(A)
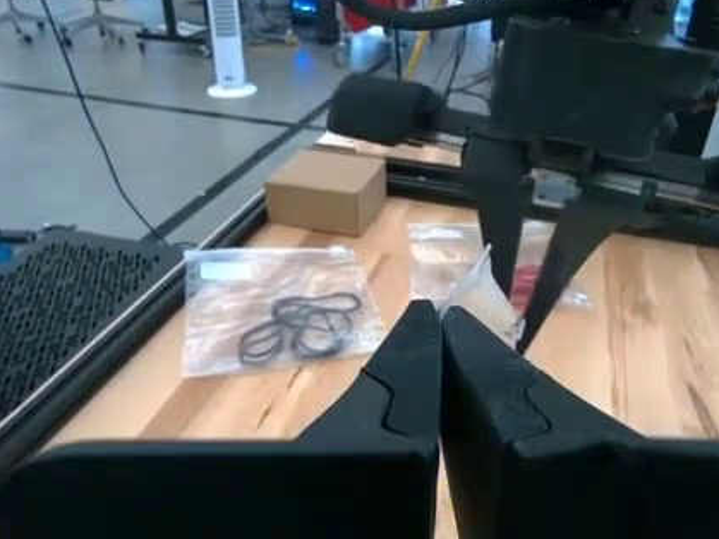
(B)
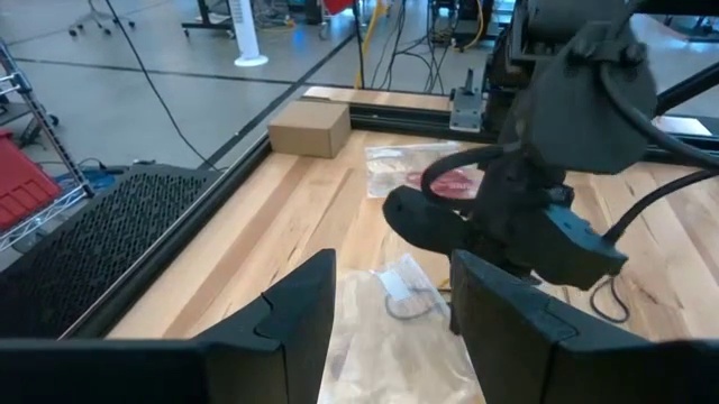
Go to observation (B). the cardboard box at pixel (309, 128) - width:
136 mm
